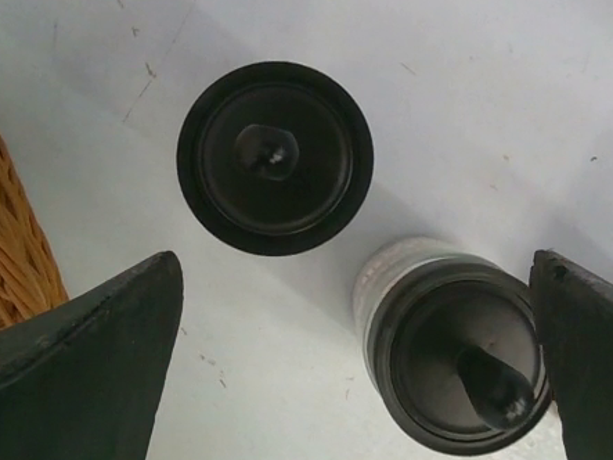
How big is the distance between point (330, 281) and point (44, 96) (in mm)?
165

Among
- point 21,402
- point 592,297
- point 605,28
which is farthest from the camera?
point 605,28

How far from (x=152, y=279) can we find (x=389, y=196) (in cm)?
18.1

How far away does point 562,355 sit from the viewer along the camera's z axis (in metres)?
0.122

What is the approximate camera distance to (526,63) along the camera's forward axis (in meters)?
0.289

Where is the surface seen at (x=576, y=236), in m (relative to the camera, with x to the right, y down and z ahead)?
(0.139, 0.003, 0.294)

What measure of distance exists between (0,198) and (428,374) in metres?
0.202

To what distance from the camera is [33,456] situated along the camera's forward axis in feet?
0.286

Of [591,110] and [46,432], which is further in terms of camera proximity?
[591,110]

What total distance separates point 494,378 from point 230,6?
0.219 meters

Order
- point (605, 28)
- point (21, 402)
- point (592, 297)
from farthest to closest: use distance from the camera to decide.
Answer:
point (605, 28)
point (592, 297)
point (21, 402)

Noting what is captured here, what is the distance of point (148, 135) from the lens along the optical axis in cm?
29.5

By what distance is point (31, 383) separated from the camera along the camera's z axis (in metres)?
0.086

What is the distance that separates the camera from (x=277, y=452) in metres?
0.304

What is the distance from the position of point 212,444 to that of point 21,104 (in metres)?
0.189

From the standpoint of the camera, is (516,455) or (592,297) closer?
(592,297)

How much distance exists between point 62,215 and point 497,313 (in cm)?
21.3

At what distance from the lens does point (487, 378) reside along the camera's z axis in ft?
0.522

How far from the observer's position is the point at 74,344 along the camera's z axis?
3.84 inches

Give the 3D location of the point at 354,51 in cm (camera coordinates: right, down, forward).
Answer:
(2.5, -8.9, 29.0)

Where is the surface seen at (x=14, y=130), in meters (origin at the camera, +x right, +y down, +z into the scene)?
(-0.139, -0.048, 0.296)

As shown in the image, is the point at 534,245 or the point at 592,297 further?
the point at 534,245

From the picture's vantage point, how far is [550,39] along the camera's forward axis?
28.8 cm
